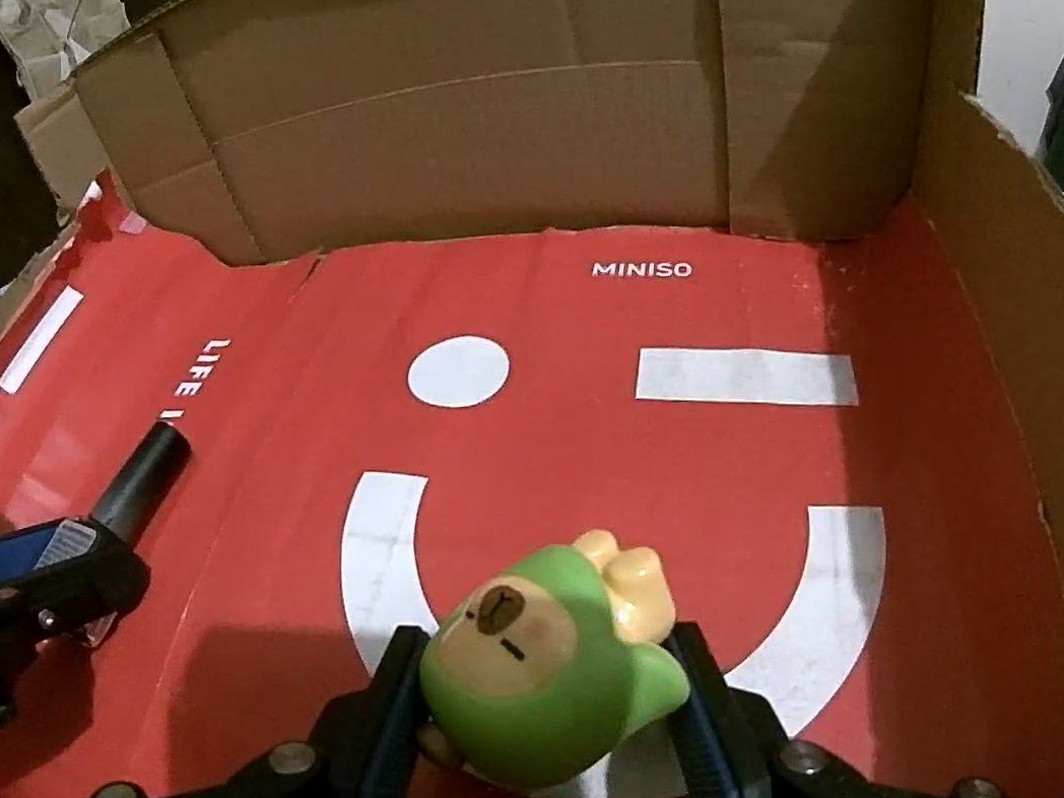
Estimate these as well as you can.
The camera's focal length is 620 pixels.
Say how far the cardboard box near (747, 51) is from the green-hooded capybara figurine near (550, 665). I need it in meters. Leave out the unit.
0.185
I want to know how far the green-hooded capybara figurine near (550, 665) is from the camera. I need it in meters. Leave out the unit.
0.090
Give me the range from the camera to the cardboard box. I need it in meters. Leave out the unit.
0.153
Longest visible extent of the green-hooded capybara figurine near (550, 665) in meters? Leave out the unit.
0.049
